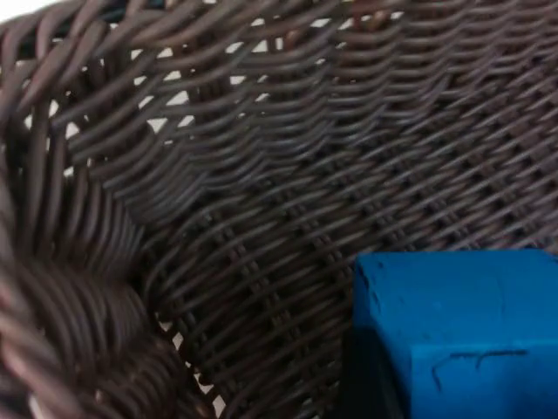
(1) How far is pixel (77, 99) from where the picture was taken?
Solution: 10.2 cm
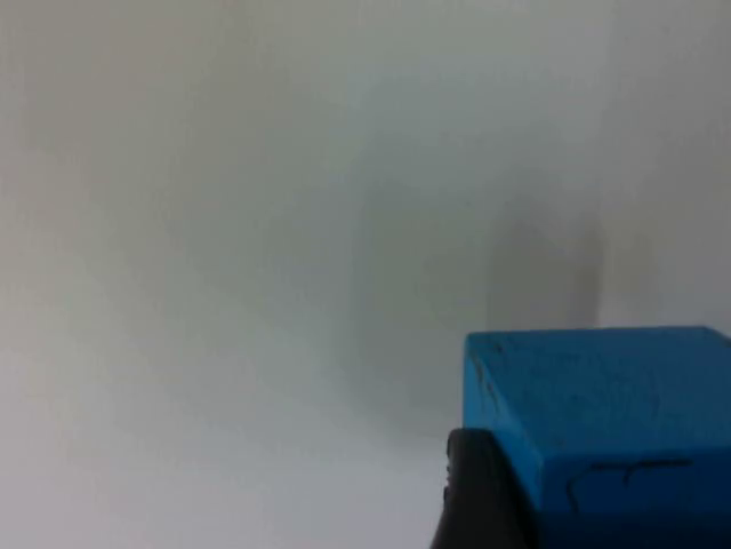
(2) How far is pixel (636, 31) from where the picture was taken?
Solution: 15.5 cm
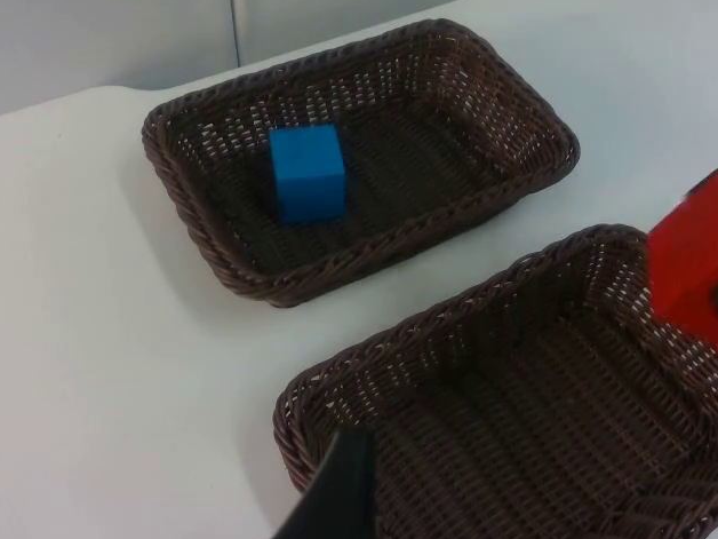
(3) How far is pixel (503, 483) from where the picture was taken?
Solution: 43.7 cm
